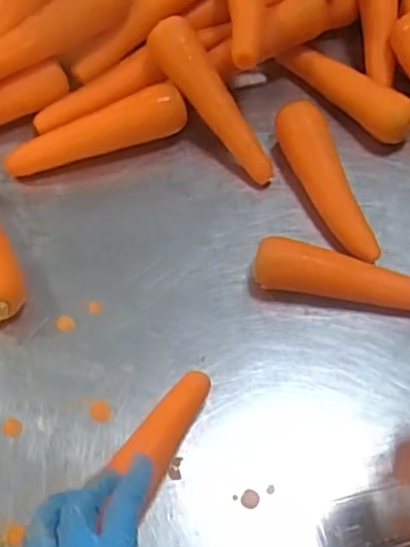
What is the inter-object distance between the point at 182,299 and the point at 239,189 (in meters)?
0.14

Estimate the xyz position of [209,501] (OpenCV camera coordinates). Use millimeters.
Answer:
(3, 176, 473)

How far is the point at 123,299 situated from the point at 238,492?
199mm

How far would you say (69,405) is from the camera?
0.51 m

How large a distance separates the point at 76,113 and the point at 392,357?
0.40 metres

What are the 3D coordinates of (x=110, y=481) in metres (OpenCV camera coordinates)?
(-0.061, 0.134, 0.393)

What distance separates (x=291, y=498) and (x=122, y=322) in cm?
20.7

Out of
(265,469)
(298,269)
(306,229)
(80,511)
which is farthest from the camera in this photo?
(306,229)

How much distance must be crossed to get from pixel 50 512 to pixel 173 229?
314mm

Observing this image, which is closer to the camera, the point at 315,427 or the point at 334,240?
the point at 315,427

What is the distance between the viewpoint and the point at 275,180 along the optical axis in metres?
0.64

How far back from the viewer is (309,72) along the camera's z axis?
675mm

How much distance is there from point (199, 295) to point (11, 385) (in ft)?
0.61

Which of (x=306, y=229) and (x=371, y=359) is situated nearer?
(x=371, y=359)

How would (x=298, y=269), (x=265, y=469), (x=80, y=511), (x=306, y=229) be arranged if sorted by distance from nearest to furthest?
(x=80, y=511) → (x=265, y=469) → (x=298, y=269) → (x=306, y=229)

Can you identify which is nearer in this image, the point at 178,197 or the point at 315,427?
the point at 315,427

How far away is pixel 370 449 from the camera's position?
508mm

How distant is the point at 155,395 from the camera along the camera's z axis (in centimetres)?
51.6

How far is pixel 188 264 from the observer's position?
59.1 centimetres

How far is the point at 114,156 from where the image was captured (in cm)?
65.2

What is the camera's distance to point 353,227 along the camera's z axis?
1.929ft

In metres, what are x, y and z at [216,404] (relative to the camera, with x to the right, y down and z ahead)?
(0.009, 0.110, 0.516)

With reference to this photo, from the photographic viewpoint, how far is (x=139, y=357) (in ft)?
1.77
